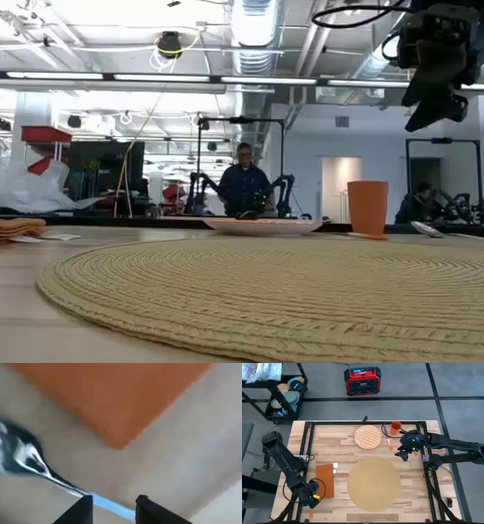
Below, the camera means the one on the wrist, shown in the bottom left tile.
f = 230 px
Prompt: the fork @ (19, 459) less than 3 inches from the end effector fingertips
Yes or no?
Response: Yes

